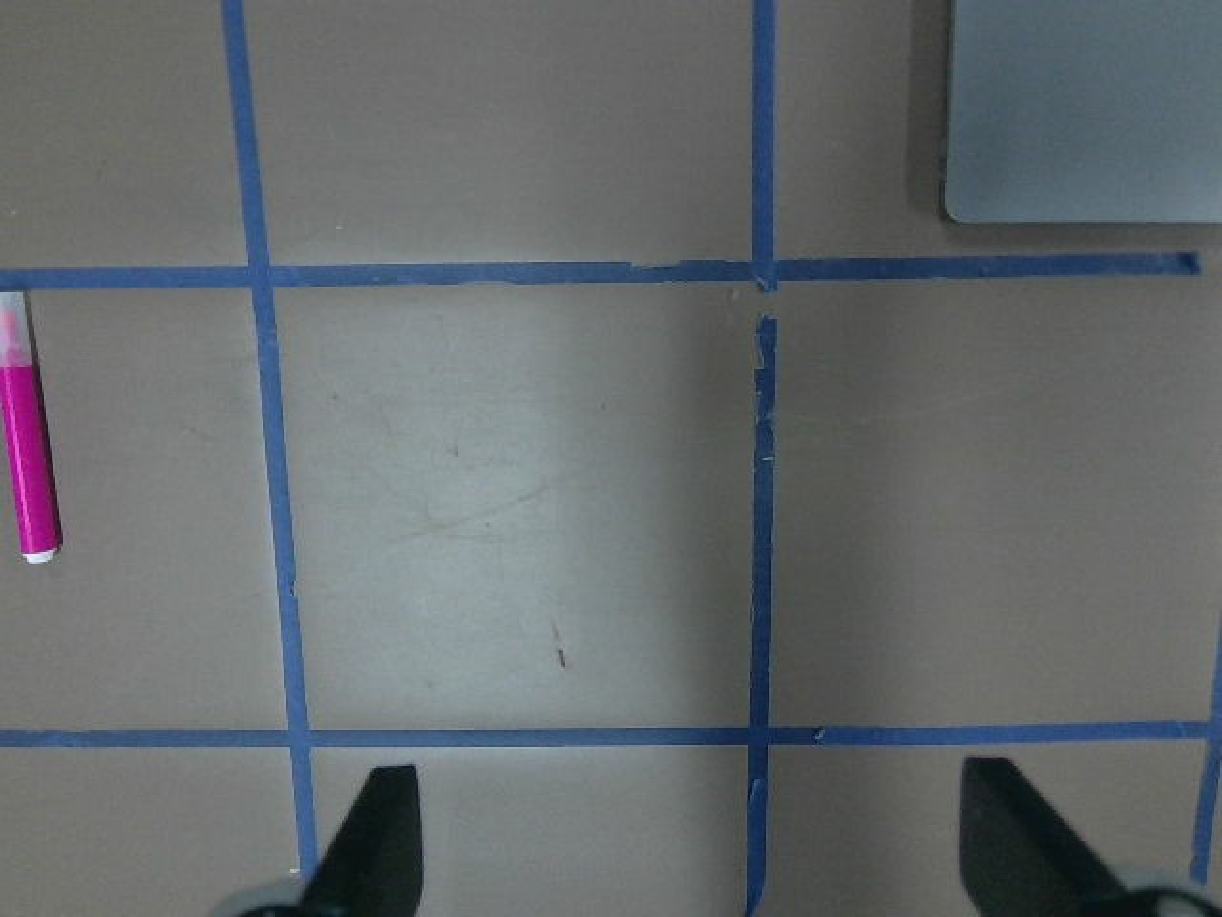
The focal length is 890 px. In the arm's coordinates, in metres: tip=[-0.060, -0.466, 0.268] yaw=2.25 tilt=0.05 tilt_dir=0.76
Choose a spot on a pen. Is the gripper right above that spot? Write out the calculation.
Pen: at (20, 373)
Where the gripper would land: (642, 482)
Offset right in the image: about -0.299 m
Offset up in the image: about 0.061 m
Image right, in the arm's axes = (cos(yaw), sin(yaw)) = (cos(2.25), sin(2.25)) = (-0.628, 0.778)
Image up, in the arm's axes = (-sin(yaw), cos(yaw)) = (-0.778, -0.628)
Move = offset right * image right + offset up * image up = -0.299 * (-0.628, 0.778) + 0.061 * (-0.778, -0.628) = (0.140, -0.271) m
Goal = tip + move = (-0.060, -0.466) + (0.140, -0.271) = (0.080, -0.737) m
Distance to move = sqrt(0.140^2 + (-0.271)^2) = 0.305 m
Lined up (within 0.02 m)? 0.305 >= 0.02, so no
